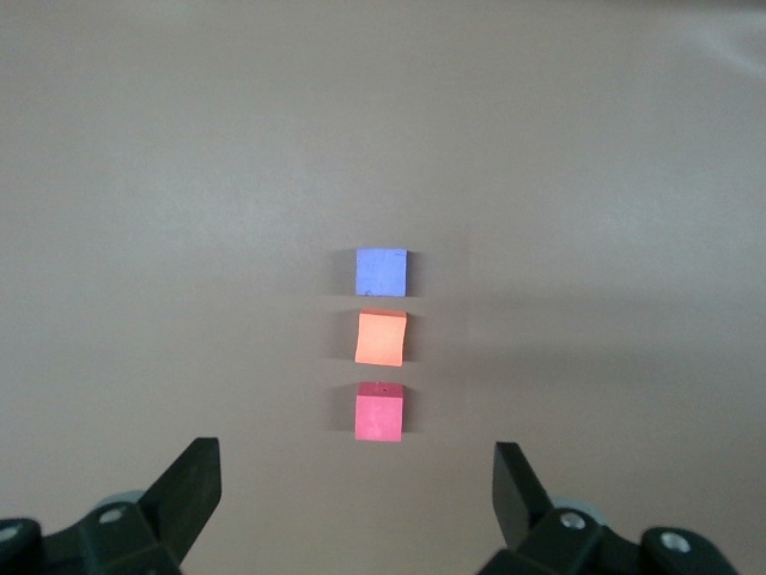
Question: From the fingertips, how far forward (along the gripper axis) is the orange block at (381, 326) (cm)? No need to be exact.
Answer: It's 43cm.

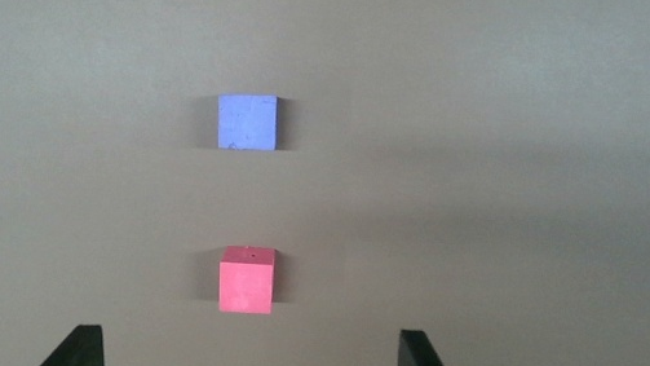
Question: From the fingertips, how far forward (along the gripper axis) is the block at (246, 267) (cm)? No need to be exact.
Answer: It's 40cm.

